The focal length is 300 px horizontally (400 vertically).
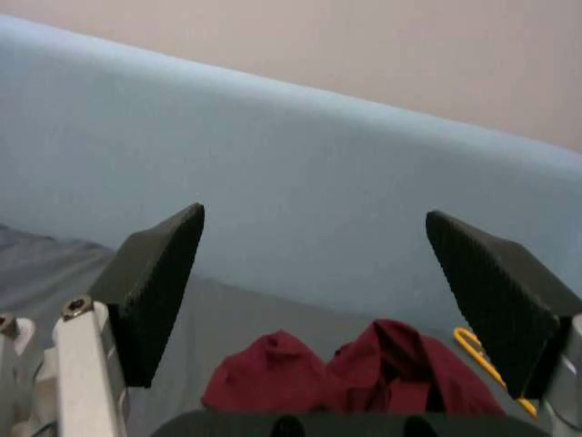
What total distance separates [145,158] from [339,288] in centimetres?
44.9

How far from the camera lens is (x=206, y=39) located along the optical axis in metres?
0.72

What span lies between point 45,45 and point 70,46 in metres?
0.04

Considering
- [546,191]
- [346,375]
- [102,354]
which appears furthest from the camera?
[546,191]

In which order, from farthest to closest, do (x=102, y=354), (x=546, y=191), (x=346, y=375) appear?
(x=546, y=191) > (x=346, y=375) > (x=102, y=354)

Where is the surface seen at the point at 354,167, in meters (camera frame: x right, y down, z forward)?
(0.132, -0.079, 0.576)

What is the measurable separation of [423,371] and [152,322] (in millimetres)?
369

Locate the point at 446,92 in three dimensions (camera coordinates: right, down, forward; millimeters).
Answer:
(395, -238, 723)

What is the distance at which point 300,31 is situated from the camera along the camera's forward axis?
70.6 cm

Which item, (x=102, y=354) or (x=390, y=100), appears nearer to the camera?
(x=102, y=354)

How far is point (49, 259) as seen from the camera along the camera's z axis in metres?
0.56

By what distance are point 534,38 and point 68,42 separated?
3.334 ft

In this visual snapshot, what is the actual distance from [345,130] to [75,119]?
0.53 meters

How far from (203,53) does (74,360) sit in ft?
2.48

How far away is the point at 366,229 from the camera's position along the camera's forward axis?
60.2cm

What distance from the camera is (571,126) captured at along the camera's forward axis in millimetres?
727

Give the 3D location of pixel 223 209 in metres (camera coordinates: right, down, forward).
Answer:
(-0.131, -0.017, 0.609)

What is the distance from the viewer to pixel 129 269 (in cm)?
8.6

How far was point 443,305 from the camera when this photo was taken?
24.74 inches

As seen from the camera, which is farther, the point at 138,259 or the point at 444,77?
the point at 444,77

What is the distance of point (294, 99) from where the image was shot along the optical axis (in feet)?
1.86

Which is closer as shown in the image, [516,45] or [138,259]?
[138,259]

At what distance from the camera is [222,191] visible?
0.60 meters
